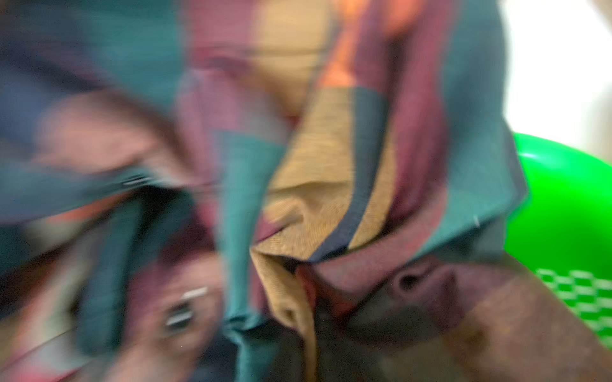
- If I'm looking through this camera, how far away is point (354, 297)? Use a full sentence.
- The depth of point (354, 297) is 0.08 m.
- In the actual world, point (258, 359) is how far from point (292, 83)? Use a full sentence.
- distance from point (258, 359) to point (292, 83) is roughly 0.09 m
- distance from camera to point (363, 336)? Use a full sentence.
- The depth of point (363, 336) is 0.07 m.
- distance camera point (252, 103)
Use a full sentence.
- The range from the camera to point (252, 103) is 0.07 m.
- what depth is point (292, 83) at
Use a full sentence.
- The distance from the camera to point (292, 83) is 0.08 m.
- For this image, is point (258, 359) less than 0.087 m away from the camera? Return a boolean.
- True
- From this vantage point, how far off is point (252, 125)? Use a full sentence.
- The distance from the camera to point (252, 125) comes out to 0.08 m.
